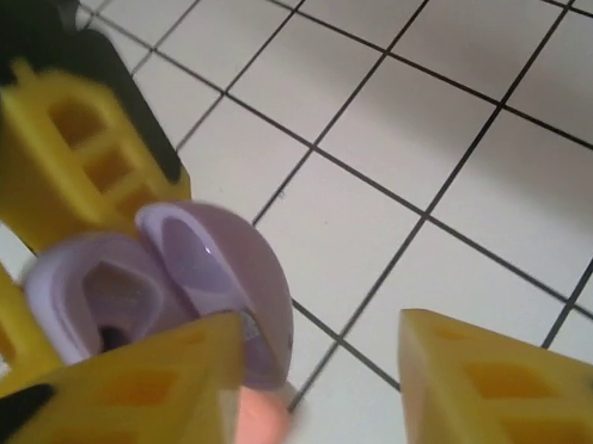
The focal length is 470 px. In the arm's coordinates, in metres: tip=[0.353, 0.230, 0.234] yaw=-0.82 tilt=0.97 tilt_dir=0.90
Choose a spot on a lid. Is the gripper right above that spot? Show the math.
Lid: at (233, 288)
Spot straight below the gripper: (396, 385)
Gap right in the picture ≈ -0.014 m
Gap up in the picture ≈ 0.008 m
Picture right, in the arm's axes = (cos(yaw), sin(yaw)) = (cos(-0.82), sin(-0.82)) = (0.682, -0.731)
Picture up, in the arm's axes = (-sin(yaw), cos(yaw)) = (0.731, 0.682)
Move = gap right · picture right + gap up · picture up = -0.014 · (0.682, -0.731) + 0.008 · (0.731, 0.682) = (-0.004, 0.016) m
Target = tip + move = (0.353, 0.230) + (-0.004, 0.016) = (0.349, 0.246) m
Distance to move = √((-0.004)² + 0.016²) = 0.016 m
Lined up (within 0.02 m)? 0.016 < 0.02, so yes
